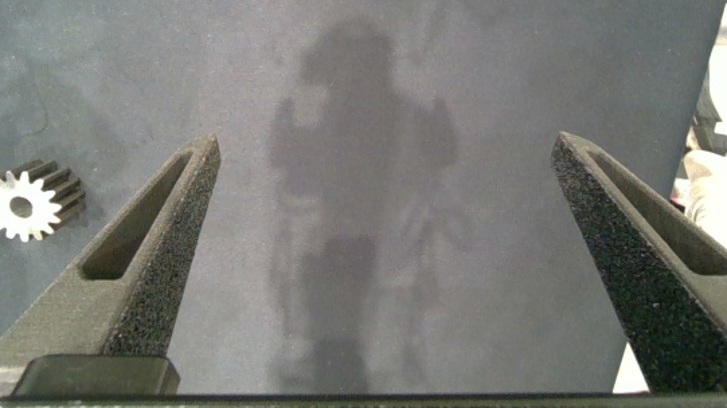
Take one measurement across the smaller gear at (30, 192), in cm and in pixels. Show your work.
Physical size ~ 4.9 cm
Endpoints: (19, 167), (49, 234)
Size in pixels = sqrt((49 - 19)**2 + (234 - 167)**2) = 73 px
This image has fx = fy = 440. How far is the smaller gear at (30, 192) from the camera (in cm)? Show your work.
Distance from the camera = focal length * physical size / size in pixels = 440 * 4.9 / 73 = 29.5 cm
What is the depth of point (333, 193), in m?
0.32
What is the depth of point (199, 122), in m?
0.31
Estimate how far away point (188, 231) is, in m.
0.10
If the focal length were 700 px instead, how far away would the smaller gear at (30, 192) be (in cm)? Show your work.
Distance from the camera = focal length * physical size / size in pixels = 700 * 4.9 / 73 = 47.0 cm
